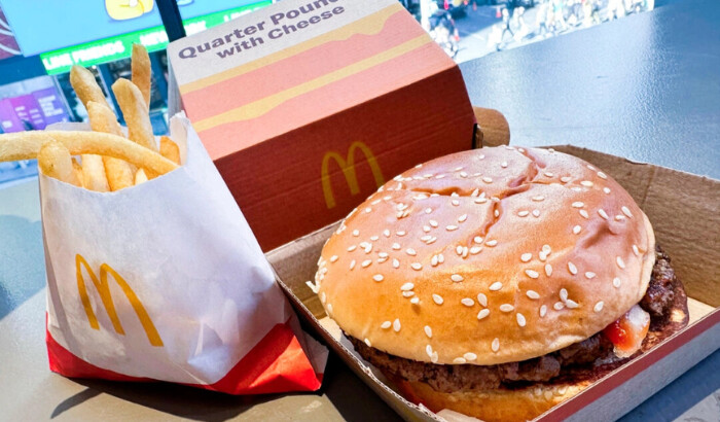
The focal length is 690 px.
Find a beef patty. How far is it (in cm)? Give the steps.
Pixel: (556, 361)
Edge pixels: (387, 374), (686, 312)
Size in the image = √((686 − 387)² + (374 − 312)²) = 305 px
True size ≈ 9.3 cm
Depth = focal length × true size ÷ size in the image = 690 × 9.3 ÷ 305 = 21.0 cm
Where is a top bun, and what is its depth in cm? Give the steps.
Pixel: (489, 257)
Edge pixels: (316, 282), (652, 233)
Size in the image = √((652 − 316)² + (282 − 233)²) = 340 px
True size ≈ 10.6 cm
Depth = focal length × true size ÷ size in the image = 690 × 10.6 ÷ 340 = 21.5 cm
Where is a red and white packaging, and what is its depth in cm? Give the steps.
Pixel: (168, 286)
Edge pixels: (42, 206), (320, 383)
Size in the image = √((320 − 42)² + (383 − 206)²) = 330 px
True size ≈ 10.5 cm
Depth = focal length × true size ÷ size in the image = 690 × 10.5 ÷ 330 = 22.0 cm
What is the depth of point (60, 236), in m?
0.211
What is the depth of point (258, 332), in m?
0.235
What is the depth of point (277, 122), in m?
0.273
